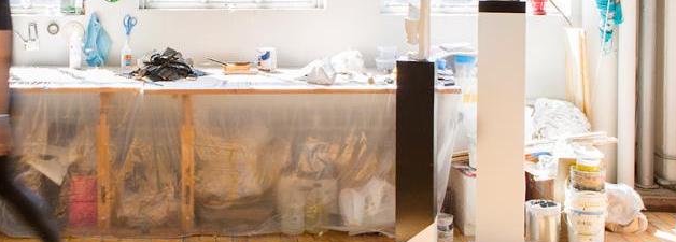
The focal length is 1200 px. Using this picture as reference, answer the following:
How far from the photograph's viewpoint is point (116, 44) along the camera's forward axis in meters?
6.73

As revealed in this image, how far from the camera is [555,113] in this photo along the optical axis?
679 cm

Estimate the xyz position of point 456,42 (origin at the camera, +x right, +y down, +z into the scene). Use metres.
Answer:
(0.67, -0.45, 6.94)

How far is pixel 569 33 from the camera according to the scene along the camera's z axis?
687 cm

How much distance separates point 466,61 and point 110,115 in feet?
6.09

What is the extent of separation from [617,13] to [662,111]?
2.13 feet

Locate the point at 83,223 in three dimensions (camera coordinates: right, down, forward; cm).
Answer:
(-129, 52, 602)

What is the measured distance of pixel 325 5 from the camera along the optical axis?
269 inches

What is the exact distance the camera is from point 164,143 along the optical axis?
239 inches

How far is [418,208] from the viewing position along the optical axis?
225 inches

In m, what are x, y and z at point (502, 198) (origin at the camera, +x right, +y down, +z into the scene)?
(0.77, 0.36, 5.85)

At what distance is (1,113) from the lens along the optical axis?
4.48 meters

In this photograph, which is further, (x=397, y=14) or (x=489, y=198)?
(x=397, y=14)

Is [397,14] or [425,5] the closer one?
[425,5]

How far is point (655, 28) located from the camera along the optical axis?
6.82 m

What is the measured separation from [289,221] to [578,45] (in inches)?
76.6

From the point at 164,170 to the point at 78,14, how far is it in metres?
1.21

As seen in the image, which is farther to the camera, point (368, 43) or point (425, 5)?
point (368, 43)

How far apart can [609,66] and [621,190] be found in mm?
808

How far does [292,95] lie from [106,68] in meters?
1.23

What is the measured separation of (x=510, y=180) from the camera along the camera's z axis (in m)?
5.85
